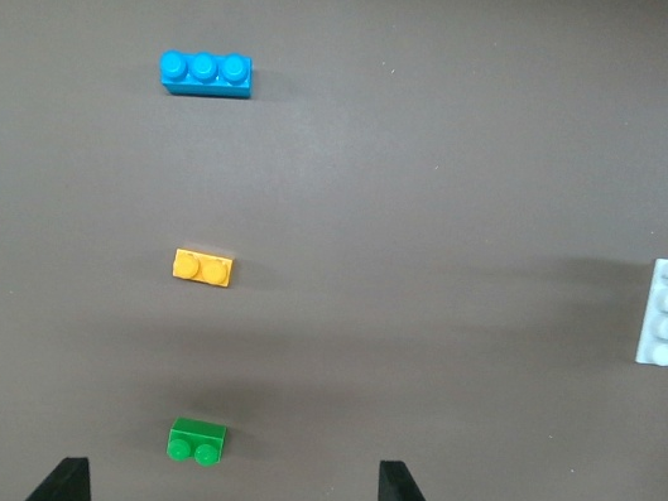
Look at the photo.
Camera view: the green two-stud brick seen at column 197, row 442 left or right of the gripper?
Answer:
Left
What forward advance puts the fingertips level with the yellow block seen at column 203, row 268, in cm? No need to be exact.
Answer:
38 cm
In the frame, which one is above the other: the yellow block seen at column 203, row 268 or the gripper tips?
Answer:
The yellow block seen at column 203, row 268
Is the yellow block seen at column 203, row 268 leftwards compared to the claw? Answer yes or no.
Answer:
Yes
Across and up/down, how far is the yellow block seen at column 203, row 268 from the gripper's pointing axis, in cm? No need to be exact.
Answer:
6 cm to the left and 5 cm up
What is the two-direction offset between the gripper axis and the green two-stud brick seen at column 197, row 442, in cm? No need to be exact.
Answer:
7 cm to the left and 15 cm down
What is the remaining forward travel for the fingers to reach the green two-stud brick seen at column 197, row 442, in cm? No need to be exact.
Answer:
39 cm
